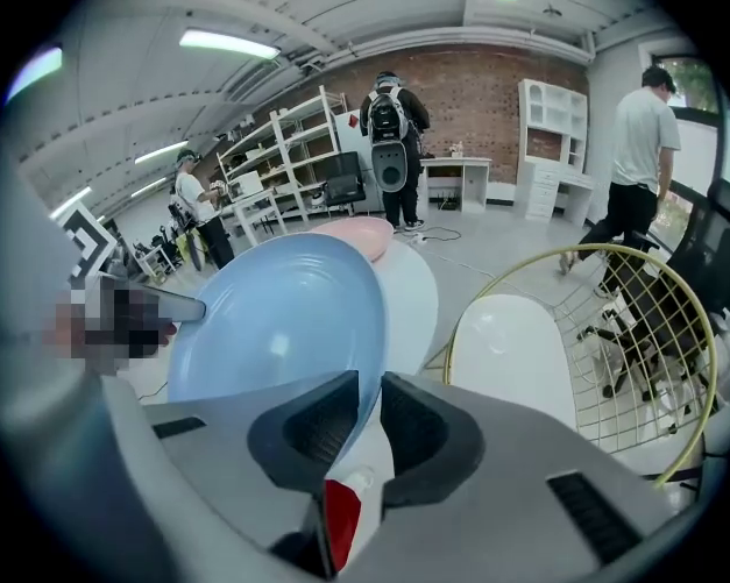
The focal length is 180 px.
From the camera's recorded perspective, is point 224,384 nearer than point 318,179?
Yes

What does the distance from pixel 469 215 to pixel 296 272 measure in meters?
2.515

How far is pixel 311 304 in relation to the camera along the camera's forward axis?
161 millimetres

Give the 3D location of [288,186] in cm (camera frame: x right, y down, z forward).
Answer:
(-138.6, -186.4, 274.2)

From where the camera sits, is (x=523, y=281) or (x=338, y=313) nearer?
(x=338, y=313)

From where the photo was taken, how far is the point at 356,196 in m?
1.934

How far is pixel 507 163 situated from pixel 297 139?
10.561ft

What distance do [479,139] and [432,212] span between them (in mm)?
1356

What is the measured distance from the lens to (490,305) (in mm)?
399

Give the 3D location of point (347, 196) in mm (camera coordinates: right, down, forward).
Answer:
(-215, -1149, 1964)

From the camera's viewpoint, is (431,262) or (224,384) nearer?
(224,384)

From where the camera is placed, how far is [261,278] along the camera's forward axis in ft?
0.560

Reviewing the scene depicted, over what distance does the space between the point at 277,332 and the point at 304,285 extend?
0.052 metres

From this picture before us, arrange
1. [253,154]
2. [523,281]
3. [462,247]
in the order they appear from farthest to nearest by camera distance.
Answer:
[253,154] > [462,247] > [523,281]

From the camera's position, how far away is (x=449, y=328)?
3.010 ft

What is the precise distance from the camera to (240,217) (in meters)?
1.523

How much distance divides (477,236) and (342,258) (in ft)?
6.288

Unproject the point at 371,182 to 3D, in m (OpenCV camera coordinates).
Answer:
(0.092, -1.548, 2.250)

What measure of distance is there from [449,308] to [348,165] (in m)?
2.204

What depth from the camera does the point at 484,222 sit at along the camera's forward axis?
5.891 feet

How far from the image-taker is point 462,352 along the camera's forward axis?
0.350m

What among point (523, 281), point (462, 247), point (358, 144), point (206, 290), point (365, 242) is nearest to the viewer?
point (206, 290)

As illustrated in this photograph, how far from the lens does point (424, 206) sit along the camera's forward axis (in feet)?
7.622
